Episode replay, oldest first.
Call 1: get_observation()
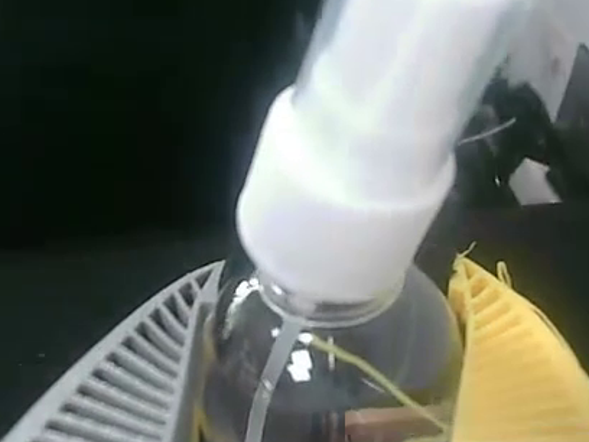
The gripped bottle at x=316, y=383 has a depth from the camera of 102 mm.
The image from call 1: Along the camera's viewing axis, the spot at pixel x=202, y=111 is 475 mm out.
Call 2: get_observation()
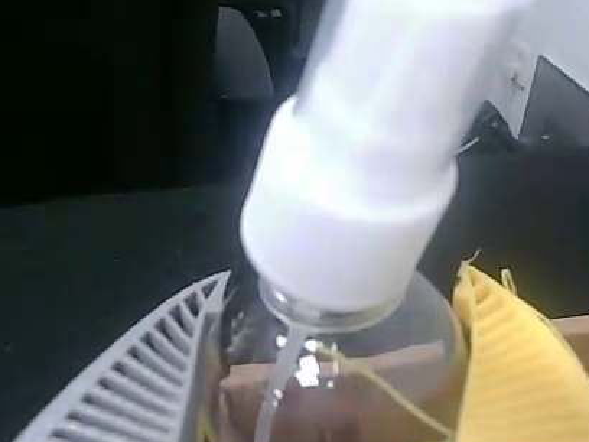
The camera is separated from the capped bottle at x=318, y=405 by 102 mm.
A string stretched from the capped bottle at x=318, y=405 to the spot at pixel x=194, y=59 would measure 364 mm.
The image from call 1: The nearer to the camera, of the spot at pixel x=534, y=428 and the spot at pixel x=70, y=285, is the spot at pixel x=534, y=428.
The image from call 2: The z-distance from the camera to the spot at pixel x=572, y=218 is 289 mm.
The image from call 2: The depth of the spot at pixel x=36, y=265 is 273 mm.
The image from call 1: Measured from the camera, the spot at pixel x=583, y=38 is 1282 mm away.
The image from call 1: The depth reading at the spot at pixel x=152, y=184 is 508 mm.
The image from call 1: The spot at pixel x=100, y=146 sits 482 mm from the camera.
